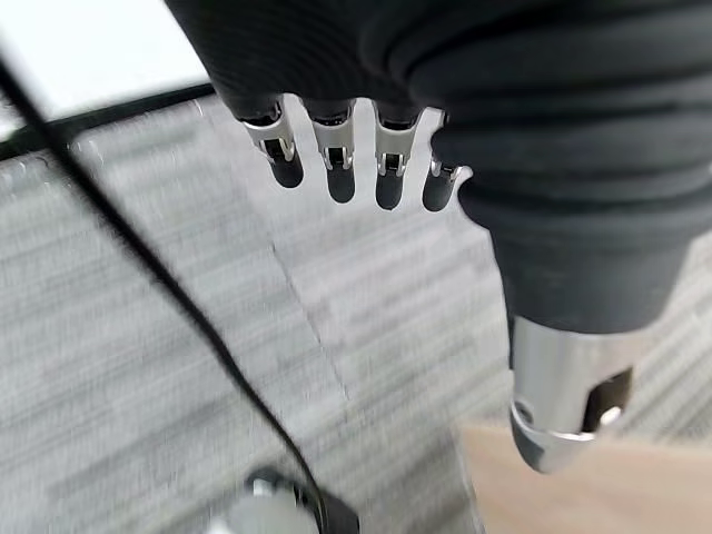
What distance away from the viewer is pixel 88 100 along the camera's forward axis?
597 mm

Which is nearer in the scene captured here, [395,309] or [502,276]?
[502,276]

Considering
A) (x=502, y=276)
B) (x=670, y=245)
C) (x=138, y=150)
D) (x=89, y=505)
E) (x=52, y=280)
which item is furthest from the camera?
(x=138, y=150)

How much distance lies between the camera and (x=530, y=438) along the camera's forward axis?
8.1cm

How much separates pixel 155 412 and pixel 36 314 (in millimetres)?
245

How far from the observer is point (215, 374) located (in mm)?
568

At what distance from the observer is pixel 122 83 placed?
600 mm

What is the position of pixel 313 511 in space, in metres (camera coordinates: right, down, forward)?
(-0.052, 0.246, 0.383)

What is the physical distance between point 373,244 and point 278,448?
403mm

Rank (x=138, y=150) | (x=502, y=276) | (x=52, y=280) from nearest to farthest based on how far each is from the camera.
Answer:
(x=502, y=276), (x=52, y=280), (x=138, y=150)

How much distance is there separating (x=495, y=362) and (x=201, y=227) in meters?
0.606

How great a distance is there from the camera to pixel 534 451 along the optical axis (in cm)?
8.2

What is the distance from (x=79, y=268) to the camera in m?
0.584

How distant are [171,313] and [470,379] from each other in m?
0.537

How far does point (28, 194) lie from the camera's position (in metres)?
0.611

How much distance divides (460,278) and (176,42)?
25.81 inches

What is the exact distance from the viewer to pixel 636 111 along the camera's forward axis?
4.1 cm

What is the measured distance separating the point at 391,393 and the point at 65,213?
0.648m

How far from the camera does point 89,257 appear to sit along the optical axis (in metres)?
0.593

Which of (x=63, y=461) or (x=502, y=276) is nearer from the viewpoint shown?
(x=502, y=276)

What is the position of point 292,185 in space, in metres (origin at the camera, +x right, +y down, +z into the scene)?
(-0.036, -0.053, 0.183)

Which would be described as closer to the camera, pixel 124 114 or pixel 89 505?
pixel 89 505

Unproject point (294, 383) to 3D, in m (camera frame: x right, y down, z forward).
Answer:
(-0.112, 0.163, 0.586)
